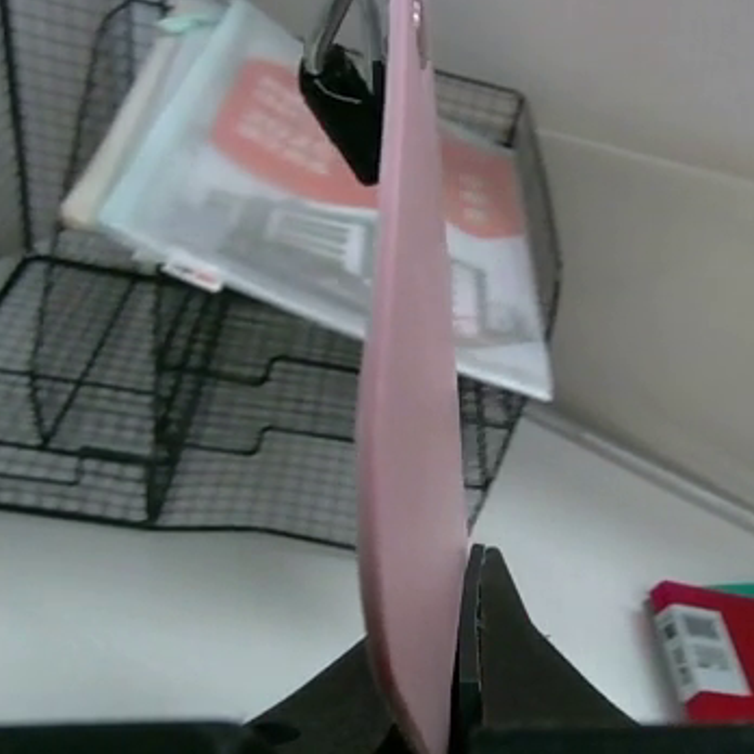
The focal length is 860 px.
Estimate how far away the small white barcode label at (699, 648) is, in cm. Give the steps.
Real size ≈ 6.5 cm
Edge pixels: (686, 608), (714, 692)
Size in pixels = √((714 − 686)² + (692 − 608)²) = 89 px
Depth = focal length × real size ÷ size in pixels = 860 × 6.5 ÷ 89 = 62.8 cm
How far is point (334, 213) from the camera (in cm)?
50.1
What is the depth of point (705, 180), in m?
0.65
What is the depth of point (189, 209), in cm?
42.6
